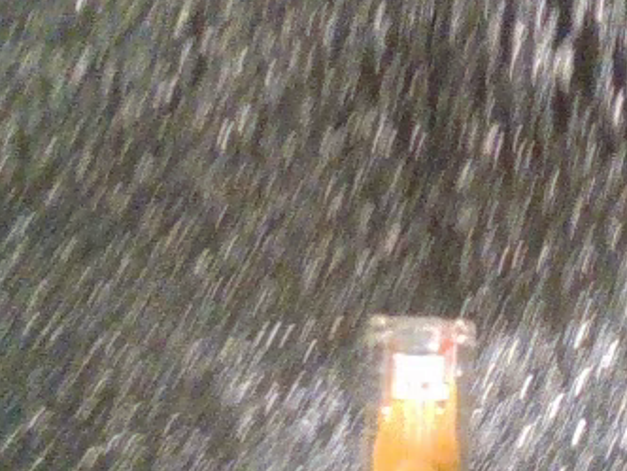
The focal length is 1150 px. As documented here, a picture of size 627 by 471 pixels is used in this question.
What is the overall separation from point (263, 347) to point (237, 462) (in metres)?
0.029

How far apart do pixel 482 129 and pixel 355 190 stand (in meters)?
0.031

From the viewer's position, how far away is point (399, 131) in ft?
0.848

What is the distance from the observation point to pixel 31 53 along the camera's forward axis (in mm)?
261

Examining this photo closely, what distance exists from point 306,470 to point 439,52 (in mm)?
101

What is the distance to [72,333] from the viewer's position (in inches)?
10.62

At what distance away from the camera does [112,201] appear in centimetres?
26.5

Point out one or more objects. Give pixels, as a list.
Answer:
- clear plug (418, 360)

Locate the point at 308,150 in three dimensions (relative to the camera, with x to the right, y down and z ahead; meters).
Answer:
(-0.001, -0.019, 0.260)

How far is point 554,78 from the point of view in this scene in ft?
0.834

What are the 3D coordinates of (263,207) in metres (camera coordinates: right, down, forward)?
(-0.011, -0.006, 0.263)

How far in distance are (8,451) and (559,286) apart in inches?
5.26

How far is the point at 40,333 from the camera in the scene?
27.0 cm

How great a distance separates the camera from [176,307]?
267 millimetres

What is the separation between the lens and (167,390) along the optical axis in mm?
270
